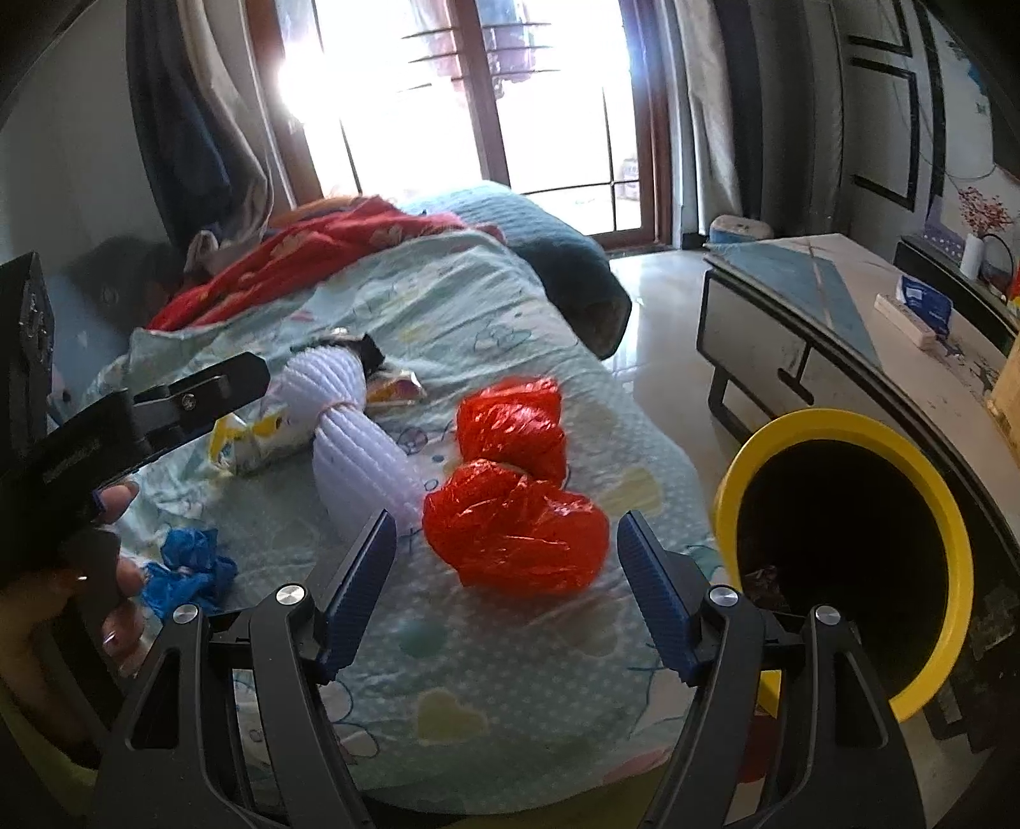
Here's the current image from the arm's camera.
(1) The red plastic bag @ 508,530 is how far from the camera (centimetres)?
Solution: 14.8 centimetres
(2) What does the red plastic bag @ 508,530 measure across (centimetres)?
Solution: 4.7 centimetres
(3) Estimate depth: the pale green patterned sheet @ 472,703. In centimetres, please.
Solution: 12.9 centimetres
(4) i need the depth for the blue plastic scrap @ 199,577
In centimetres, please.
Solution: 16.0 centimetres
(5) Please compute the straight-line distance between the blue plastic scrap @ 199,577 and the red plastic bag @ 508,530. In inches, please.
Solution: 7.3 inches
